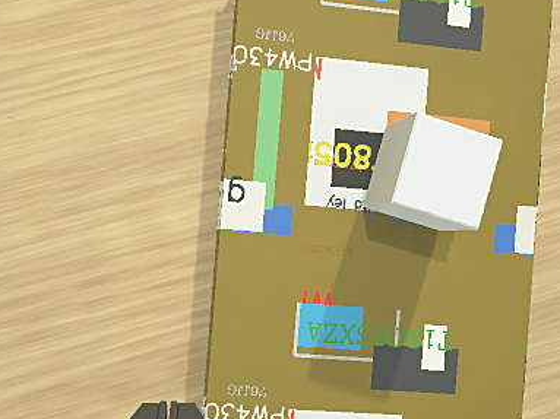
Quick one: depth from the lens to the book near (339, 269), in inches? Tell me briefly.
Roughly 9.7 inches from the viewpoint.
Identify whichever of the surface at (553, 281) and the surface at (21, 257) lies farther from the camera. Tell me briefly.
The surface at (553, 281) lies farther out.
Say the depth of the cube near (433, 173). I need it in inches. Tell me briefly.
Estimated at 8.8 inches.
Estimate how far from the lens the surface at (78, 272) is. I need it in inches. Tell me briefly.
9.5 inches from the camera.
